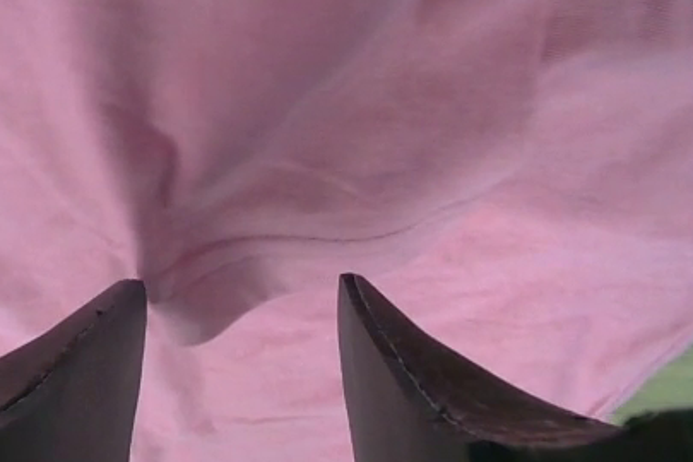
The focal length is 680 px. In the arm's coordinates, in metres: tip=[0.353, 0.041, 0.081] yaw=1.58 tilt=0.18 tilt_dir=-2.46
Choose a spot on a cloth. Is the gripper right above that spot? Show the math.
Cloth: pixel (228, 45)
Going straight down, the gripper lands at: (266, 138)
Error right in the image ≈ -0.009 m
Error up in the image ≈ 0.030 m
Image right, in the arm's axes = (cos(yaw), sin(yaw)) = (cos(1.58), sin(1.58)) = (-0.009, 1.000)
Image up, in the arm's axes = (-sin(yaw), cos(yaw)) = (-1.000, -0.009)
Move = error right × image right + error up × image up = -0.009 × (-0.009, 1.000) + 0.030 × (-1.000, -0.009) = (-0.030, -0.009) m
New position = tip + move = (0.353, 0.041) + (-0.030, -0.009) = (0.323, 0.032) m
Distance to move = √((-0.030)² + (-0.009)²) = 0.031 m
Lined up (within 0.02 m)? 0.031 ≥ 0.02, so no
